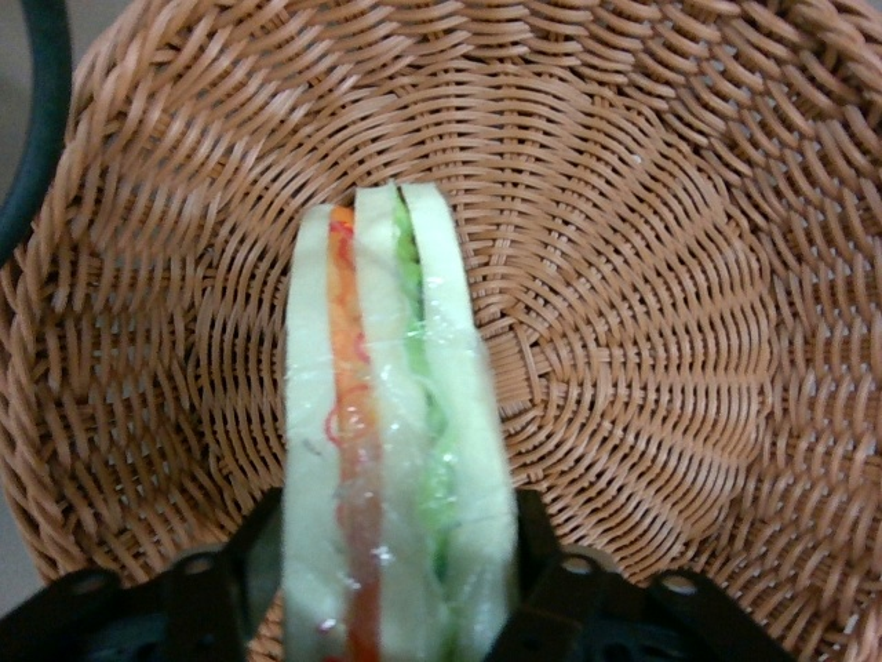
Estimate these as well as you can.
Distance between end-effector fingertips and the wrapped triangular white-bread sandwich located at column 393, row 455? About 0.044 m.
